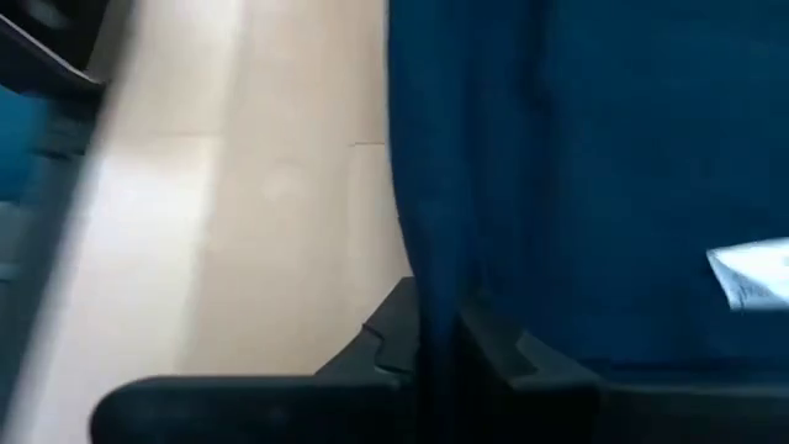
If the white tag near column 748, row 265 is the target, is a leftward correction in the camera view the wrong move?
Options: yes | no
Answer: yes
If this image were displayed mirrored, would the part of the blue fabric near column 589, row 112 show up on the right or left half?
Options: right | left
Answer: left
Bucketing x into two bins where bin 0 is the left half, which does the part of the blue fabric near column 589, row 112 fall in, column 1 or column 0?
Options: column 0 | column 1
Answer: column 1
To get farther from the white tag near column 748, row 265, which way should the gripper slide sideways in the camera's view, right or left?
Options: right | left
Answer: left
